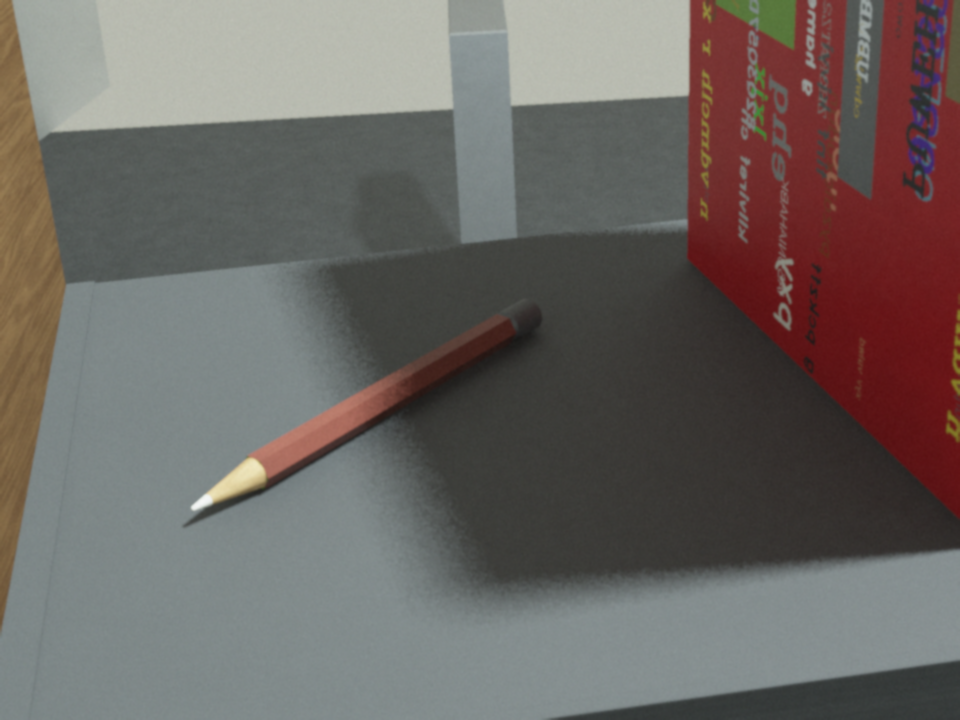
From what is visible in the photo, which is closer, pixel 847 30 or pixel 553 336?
pixel 847 30

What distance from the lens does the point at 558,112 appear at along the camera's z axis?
4.99 metres

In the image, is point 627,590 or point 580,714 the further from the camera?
point 627,590

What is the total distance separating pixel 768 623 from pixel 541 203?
13.237 ft

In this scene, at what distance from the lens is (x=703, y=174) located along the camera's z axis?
44.8 cm

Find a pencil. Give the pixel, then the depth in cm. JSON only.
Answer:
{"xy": [375, 403], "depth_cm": 39.0}

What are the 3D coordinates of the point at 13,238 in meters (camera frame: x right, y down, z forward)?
(-0.783, -0.204, 2.682)

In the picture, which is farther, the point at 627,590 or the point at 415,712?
the point at 627,590

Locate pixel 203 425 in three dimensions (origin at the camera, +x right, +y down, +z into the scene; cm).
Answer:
(-6.9, 1.6, 39.8)

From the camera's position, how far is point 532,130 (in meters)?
4.85

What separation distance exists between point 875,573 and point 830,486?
34mm

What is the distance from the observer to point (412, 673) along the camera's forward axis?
0.31m

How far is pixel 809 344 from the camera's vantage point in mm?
400

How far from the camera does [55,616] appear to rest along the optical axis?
330mm

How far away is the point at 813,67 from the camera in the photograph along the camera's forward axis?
0.37 m

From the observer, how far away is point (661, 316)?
0.44m

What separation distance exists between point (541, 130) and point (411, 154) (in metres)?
0.42

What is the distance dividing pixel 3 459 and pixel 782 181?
2.32m
